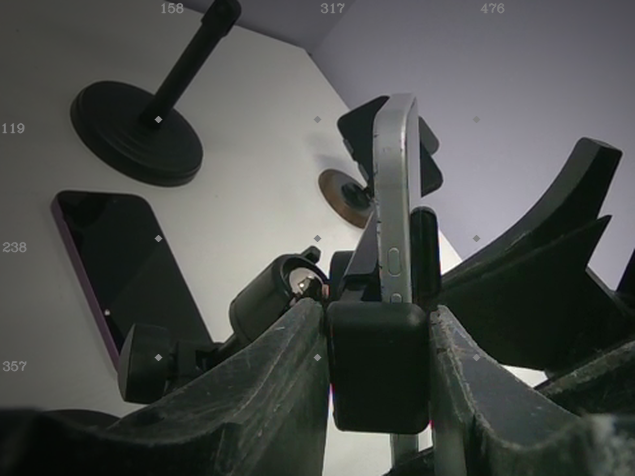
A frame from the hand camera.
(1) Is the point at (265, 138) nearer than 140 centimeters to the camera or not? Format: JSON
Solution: {"estimate": true}
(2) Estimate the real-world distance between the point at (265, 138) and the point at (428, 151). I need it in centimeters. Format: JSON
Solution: {"estimate_cm": 18.9}
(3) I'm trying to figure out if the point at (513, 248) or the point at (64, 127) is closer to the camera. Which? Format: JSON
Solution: {"estimate": "point at (513, 248)"}
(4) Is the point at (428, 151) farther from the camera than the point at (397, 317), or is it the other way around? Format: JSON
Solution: {"estimate": "point at (428, 151)"}
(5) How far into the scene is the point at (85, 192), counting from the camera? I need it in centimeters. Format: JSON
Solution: {"estimate_cm": 43.1}
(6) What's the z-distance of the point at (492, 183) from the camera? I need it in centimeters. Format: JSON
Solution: {"estimate_cm": 81.8}
